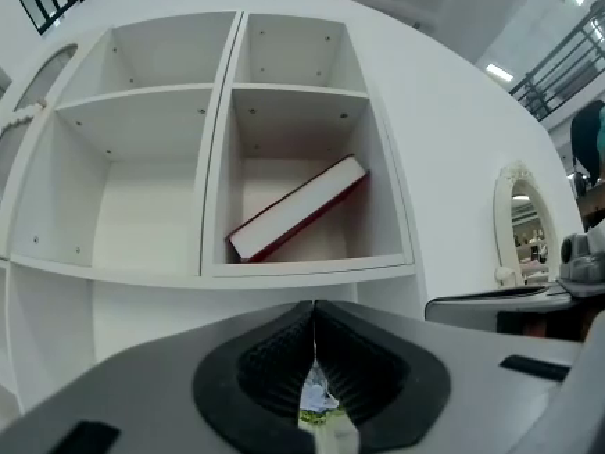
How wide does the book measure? 6.0 centimeters
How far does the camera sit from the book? 33.2 centimeters
